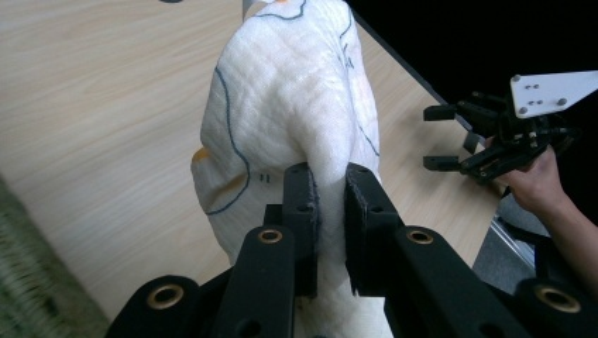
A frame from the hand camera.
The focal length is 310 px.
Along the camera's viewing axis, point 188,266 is 0.255 m out.
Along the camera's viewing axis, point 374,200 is 0.080 m out.
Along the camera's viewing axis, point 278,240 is 0.069 m out.
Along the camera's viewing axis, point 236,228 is 0.148 m out.
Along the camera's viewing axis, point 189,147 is 0.303 m out.
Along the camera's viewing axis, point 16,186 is 0.234 m out.
